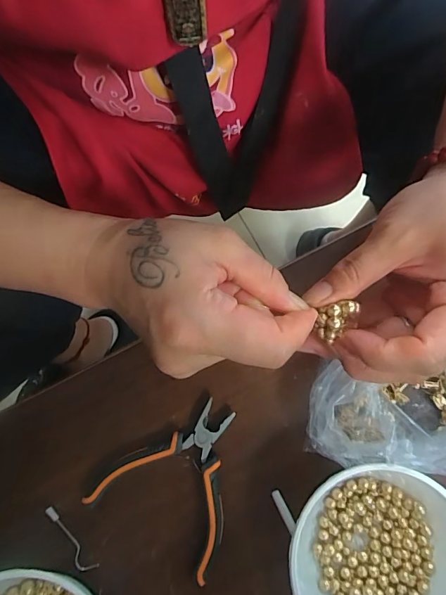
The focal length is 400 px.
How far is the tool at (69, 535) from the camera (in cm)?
28.0
